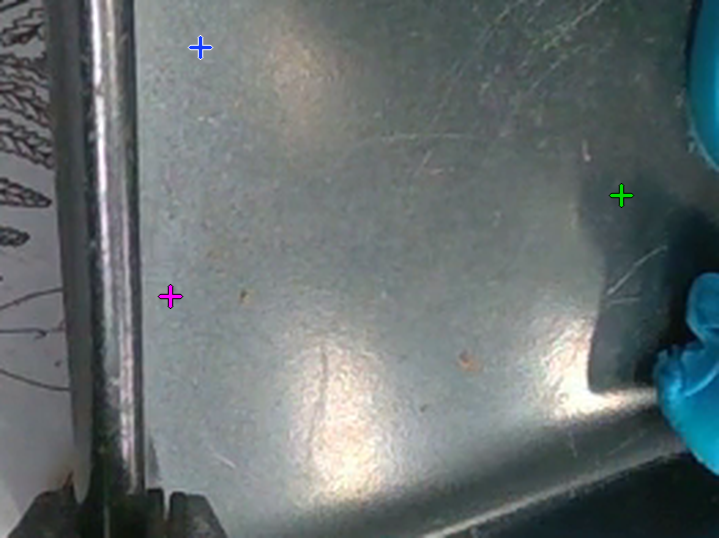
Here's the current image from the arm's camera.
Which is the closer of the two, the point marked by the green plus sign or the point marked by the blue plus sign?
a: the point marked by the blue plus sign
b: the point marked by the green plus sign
a
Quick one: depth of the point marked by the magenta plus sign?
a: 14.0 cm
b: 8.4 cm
a
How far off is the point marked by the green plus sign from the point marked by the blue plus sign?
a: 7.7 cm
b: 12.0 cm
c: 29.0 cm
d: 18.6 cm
a
